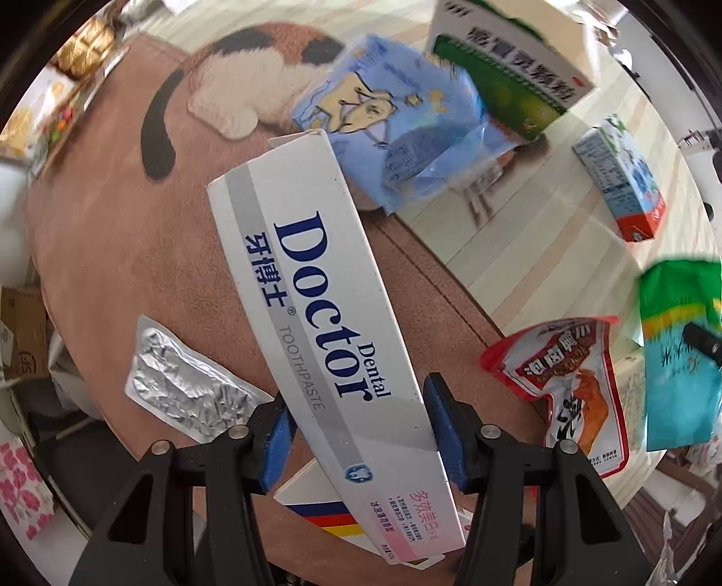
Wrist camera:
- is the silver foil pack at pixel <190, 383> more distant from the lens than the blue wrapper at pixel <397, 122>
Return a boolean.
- true
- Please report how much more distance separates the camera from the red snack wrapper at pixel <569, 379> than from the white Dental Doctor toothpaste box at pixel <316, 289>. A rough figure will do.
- Approximately 6 cm.
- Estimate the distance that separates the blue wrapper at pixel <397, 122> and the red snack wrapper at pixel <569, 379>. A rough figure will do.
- I get 19 cm.
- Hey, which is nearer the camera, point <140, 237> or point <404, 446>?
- That would be point <404, 446>.
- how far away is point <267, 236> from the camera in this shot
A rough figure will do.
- It's roughly 7 cm from the lens.
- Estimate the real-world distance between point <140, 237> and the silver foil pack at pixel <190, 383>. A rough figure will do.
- It's about 11 cm.
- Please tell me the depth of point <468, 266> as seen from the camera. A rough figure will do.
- 14 cm, roughly.
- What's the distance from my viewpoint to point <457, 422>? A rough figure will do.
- Depth: 8 cm.
